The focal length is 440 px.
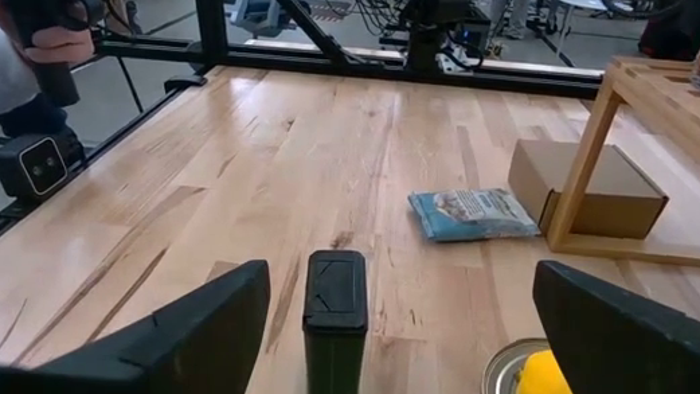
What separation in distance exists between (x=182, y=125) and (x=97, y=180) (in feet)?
0.50

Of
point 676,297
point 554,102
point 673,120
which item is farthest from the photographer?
point 554,102

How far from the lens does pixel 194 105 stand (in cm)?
64.6

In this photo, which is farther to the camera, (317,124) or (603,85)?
(317,124)

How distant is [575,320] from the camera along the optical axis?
0.282ft

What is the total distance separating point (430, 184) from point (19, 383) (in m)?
0.46

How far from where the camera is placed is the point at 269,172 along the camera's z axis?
48.8 centimetres

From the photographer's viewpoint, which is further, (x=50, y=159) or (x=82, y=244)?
(x=50, y=159)

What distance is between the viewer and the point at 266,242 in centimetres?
38.8

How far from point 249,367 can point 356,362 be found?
14.1 centimetres

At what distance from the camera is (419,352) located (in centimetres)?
29.4

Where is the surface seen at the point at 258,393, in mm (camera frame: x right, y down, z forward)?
(-56, 120, 267)

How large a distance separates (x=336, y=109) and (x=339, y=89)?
8.9cm

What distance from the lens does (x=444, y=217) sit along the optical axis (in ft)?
1.28

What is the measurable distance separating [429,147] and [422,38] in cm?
28.3

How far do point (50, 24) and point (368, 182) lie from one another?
31.9 cm

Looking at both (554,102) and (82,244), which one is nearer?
(82,244)

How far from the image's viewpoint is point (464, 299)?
0.34 m

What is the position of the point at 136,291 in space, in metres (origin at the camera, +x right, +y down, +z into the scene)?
(-0.161, 0.071, 0.334)

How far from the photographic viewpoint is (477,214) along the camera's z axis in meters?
0.39

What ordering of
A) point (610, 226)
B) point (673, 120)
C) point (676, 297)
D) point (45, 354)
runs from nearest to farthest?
point (673, 120)
point (45, 354)
point (676, 297)
point (610, 226)

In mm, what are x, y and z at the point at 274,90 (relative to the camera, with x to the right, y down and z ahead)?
(-120, -169, 709)

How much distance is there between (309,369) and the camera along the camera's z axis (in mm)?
225
